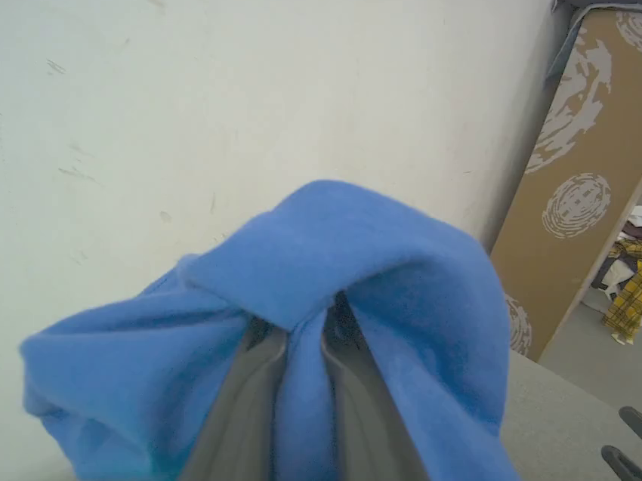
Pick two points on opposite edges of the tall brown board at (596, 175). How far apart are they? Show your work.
Actual size ~ 25.3 cm
Endpoints: (534, 146), (639, 196)
Size in pixels = sqrt((639 - 534)**2 + (196 - 146)**2) = 116 px
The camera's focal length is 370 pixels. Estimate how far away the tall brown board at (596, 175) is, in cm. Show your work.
Distance = focal length * actual size / size in pixels = 370 * 25.3 / 116 = 80.7 cm
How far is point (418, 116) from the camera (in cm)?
66.4
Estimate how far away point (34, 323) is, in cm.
39.1
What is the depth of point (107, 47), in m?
0.322
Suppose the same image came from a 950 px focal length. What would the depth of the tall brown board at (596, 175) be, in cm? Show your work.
Distance = focal length * actual size / size in pixels = 950 * 25.3 / 116 = 207.2 cm
